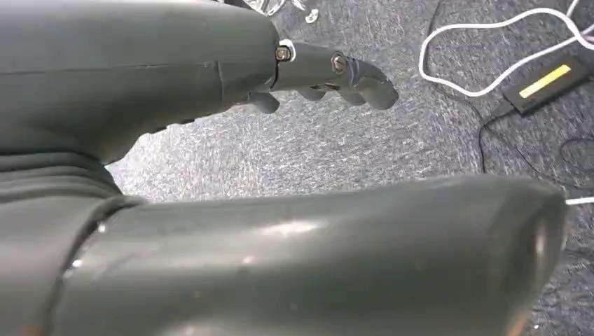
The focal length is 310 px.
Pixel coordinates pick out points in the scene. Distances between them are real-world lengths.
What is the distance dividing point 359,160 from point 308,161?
0.10m

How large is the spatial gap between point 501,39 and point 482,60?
34 millimetres

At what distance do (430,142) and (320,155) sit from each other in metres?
0.17

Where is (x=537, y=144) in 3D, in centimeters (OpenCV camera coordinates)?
(27.5, -2.9, 34.2)

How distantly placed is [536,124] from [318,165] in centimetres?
29.2

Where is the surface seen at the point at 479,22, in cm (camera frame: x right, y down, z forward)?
(25.7, -20.7, 42.2)

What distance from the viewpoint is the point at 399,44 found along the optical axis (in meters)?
0.49

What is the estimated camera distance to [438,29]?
455mm

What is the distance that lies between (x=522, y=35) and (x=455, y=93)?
0.10 metres

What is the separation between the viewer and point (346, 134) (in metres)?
0.49

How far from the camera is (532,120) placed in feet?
1.16

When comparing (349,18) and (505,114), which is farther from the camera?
(349,18)

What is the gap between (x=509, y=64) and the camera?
38.3cm

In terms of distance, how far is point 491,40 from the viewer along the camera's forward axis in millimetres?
406

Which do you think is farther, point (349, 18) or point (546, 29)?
point (349, 18)

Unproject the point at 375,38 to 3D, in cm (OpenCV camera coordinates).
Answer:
(13.6, -22.8, 52.2)

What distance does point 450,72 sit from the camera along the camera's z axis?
0.42 m

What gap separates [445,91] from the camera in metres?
0.42

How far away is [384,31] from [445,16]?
96mm

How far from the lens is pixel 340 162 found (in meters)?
0.48
